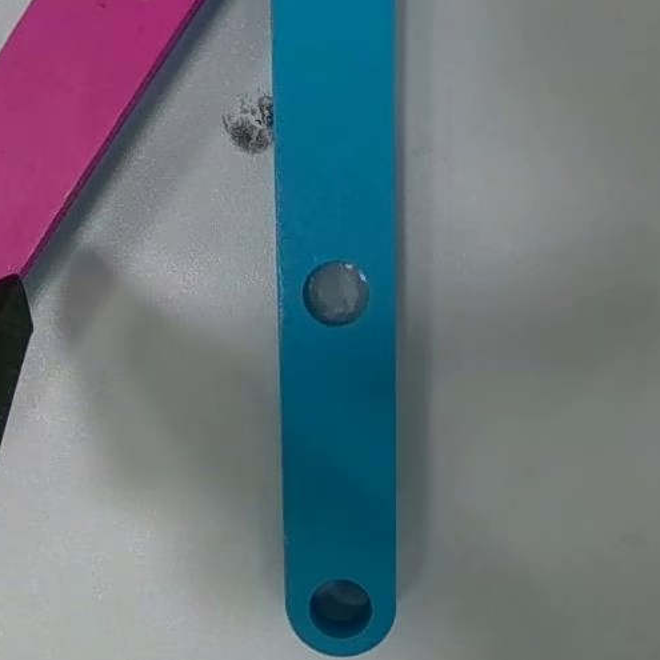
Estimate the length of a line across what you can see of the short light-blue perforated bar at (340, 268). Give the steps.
Real span ~ 1.8 cm
Edge pixels: (278, 270), (397, 267)
Span in the image = sqrt((397 - 278)**2 + (270 - 267)**2) = 119 px
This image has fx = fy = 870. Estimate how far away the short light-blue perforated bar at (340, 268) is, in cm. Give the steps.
Depth = focal length * real span / span in the image = 870 * 1.8 / 119 = 13.2 cm
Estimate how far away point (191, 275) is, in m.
0.140
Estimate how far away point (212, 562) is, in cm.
14.7
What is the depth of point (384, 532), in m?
0.138
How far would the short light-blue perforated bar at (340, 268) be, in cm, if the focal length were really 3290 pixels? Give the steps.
Depth = focal length * real span / span in the image = 3290 * 1.8 / 119 = 49.8 cm
